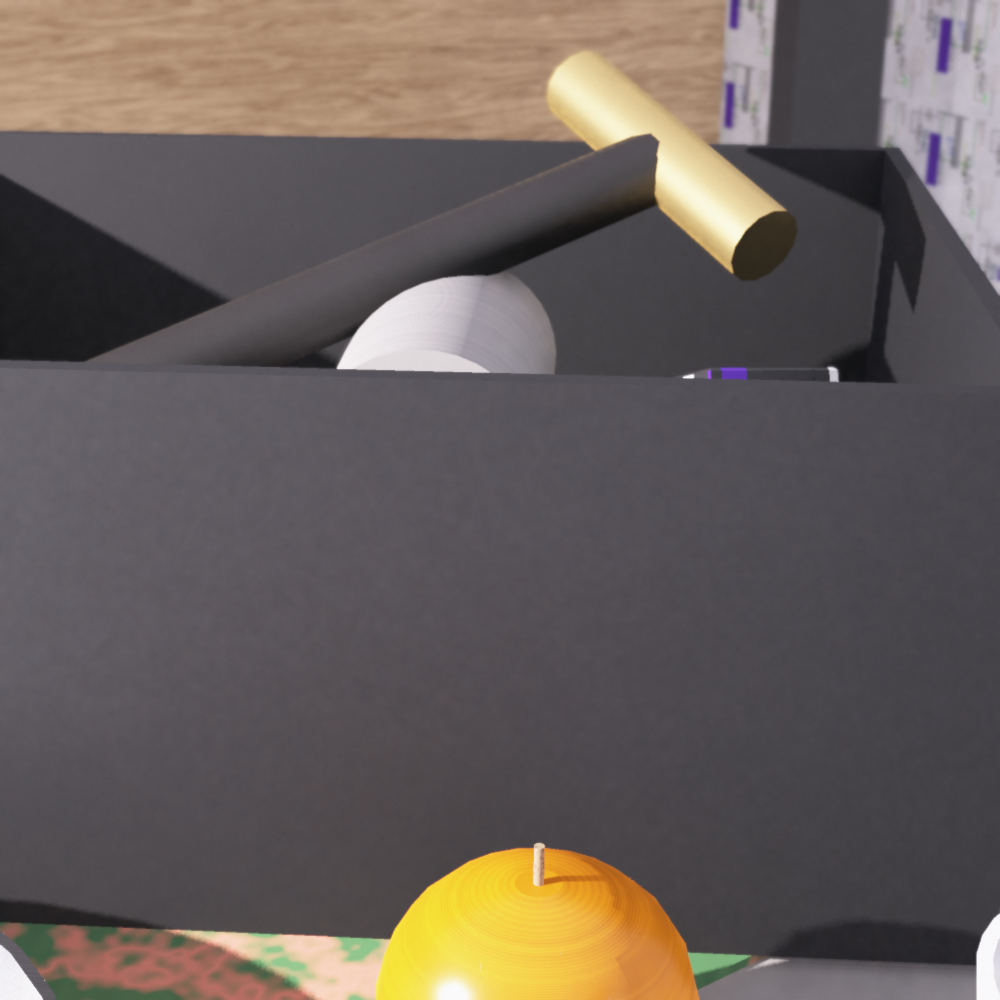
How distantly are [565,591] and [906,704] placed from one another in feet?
0.315

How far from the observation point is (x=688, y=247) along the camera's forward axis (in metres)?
0.738

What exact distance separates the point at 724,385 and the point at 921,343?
0.192 meters

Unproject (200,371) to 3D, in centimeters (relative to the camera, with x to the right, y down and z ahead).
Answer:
(-7.6, -3.3, 46.1)

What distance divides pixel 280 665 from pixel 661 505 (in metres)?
0.112

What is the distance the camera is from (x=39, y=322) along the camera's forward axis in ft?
2.522

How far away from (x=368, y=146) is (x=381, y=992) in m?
0.399

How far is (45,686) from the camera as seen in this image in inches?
19.59

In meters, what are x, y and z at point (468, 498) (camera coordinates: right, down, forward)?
(-0.008, 0.000, 0.468)

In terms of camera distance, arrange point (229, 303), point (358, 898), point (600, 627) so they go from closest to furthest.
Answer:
1. point (600, 627)
2. point (358, 898)
3. point (229, 303)

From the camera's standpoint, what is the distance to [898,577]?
0.469 meters

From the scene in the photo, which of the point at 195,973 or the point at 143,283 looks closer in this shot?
the point at 195,973

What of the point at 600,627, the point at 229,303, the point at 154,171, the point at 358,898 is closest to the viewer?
the point at 600,627

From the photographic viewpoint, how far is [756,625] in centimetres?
47.7

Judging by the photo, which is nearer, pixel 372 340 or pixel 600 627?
pixel 600 627

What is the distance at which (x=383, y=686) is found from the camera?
0.491 m

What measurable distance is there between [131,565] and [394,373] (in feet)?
0.292

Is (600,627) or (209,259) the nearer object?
(600,627)

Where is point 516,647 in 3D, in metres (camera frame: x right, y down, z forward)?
(0.004, 0.039, 0.484)

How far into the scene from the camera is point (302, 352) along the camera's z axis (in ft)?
1.869

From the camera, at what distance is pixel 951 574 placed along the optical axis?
0.467m

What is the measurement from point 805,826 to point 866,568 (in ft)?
0.259

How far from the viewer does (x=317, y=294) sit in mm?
566
